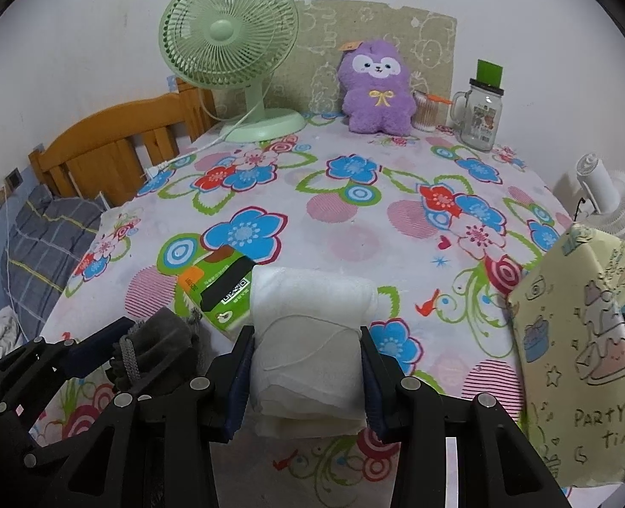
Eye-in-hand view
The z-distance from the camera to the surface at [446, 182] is 12.4 inches.
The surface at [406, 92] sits 15.8 inches from the camera.
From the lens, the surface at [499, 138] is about 19.4 inches away.
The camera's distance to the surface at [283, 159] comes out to 14.4 inches.
